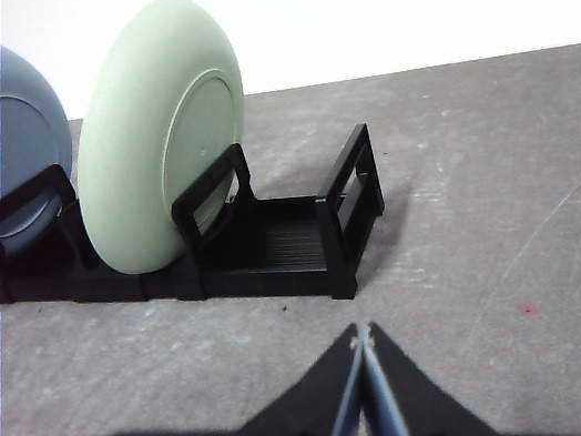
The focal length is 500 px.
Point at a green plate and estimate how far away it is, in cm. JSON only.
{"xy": [161, 130], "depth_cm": 30.1}
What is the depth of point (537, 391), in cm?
24.8
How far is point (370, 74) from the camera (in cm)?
77.4
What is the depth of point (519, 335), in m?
0.280
